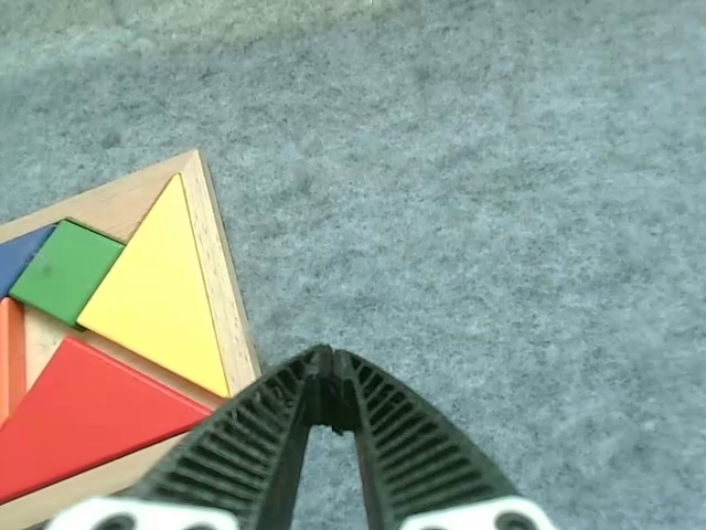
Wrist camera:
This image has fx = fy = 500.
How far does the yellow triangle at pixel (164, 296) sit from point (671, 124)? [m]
roughly 0.196 m

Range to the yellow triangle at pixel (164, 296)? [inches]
roughly 7.0 in

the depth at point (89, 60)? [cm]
roughly 25.5 cm

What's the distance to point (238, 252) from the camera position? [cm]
roughly 19.2 cm

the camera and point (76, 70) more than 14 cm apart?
yes

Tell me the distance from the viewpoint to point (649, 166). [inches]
roughly 7.1 in

